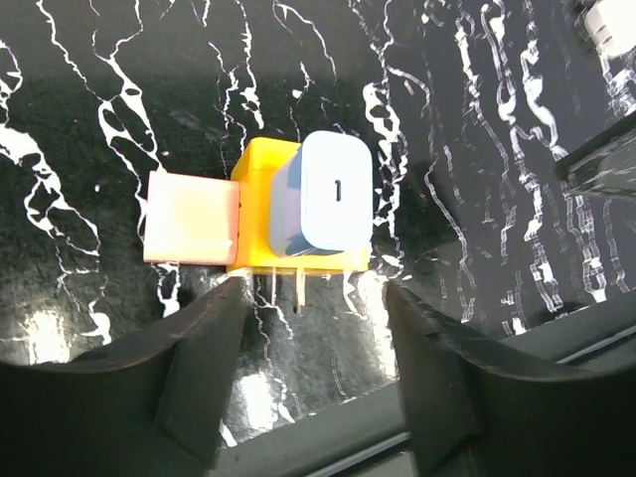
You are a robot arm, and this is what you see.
Tell me how far into the scene the plug at (323,194) sits, measured from the camera. Measure in centimeters.
Answer: The estimated depth of the plug at (323,194) from the camera is 13 cm.
Estimate the distance between the camera and the socket at (260,171). Measure in centimeters.
Answer: The image puts the socket at (260,171) at a depth of 17 cm.
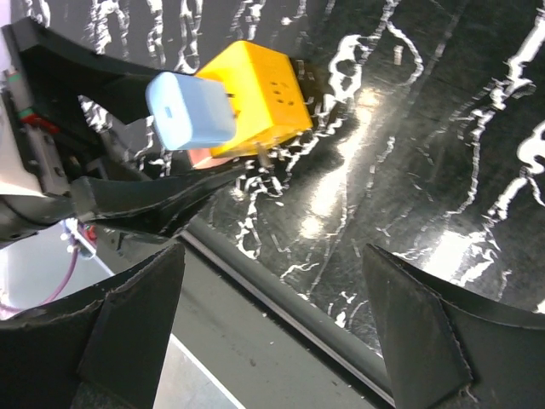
Tell me how far into the scene the plug at (189,109) sits, measured from the camera. Measure in centimeters.
Answer: The estimated depth of the plug at (189,109) from the camera is 19 cm.
Estimate the distance between the camera and the dark rail at (255,281). Measure in centimeters.
Answer: The image puts the dark rail at (255,281) at a depth of 32 cm.
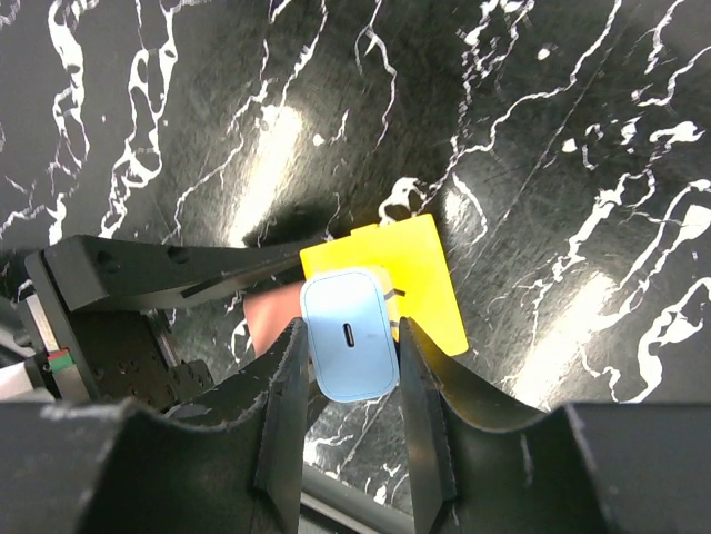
Tell me how far into the scene the pale-blue plug at (350,354) sits, measured from the camera. Measure in centimeters.
Answer: The estimated depth of the pale-blue plug at (350,354) from the camera is 14 cm.
Estimate the distance between the camera and point (166,127). Measure in centimeters.
Answer: The image puts point (166,127) at a depth of 25 cm.
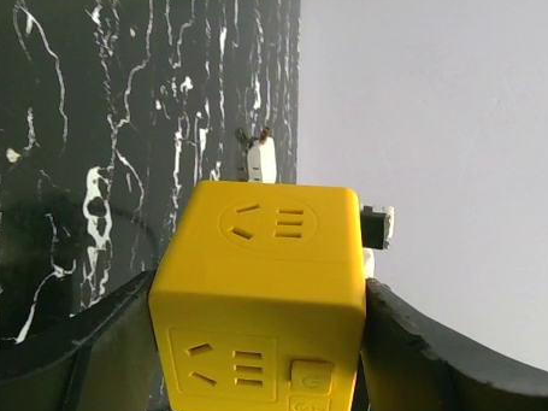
Tell me how far into the scene point (508,410) sits, measured from the camera. Measure in centimeters.
Answer: The estimated depth of point (508,410) from the camera is 6 cm.
Estimate the distance between the camera and the socket at (259,298). Measure in centimeters.
Answer: The image puts the socket at (259,298) at a depth of 12 cm.
